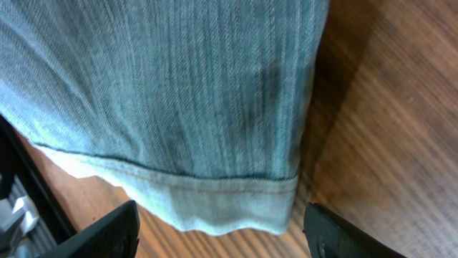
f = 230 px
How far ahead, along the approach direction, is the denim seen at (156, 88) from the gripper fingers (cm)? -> 1.1 centimetres
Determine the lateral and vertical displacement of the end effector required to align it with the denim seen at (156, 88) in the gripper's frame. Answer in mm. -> 25 millimetres left / 49 millimetres up
